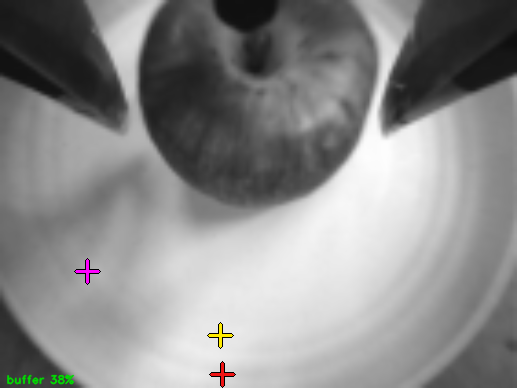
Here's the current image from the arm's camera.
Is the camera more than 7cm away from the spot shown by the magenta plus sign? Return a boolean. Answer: true
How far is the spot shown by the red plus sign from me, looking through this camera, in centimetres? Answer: 13.3cm
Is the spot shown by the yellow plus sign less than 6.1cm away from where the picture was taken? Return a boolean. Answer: false
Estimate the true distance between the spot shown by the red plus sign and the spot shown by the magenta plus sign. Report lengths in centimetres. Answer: 6.2cm
